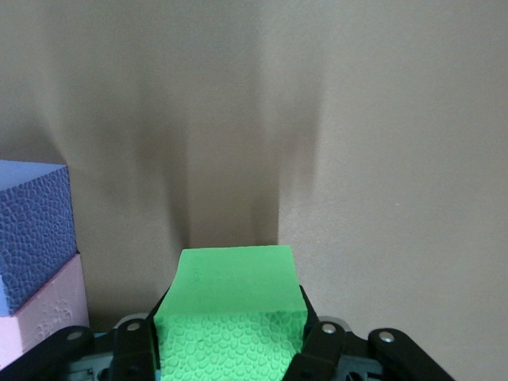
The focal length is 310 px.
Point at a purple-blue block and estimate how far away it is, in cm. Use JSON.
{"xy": [37, 236], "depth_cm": 16.0}
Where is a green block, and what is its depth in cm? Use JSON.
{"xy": [230, 319], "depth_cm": 11.5}
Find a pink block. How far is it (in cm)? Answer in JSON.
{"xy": [57, 307], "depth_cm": 17.9}
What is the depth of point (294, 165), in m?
0.185
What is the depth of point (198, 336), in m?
0.115
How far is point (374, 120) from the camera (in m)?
0.177
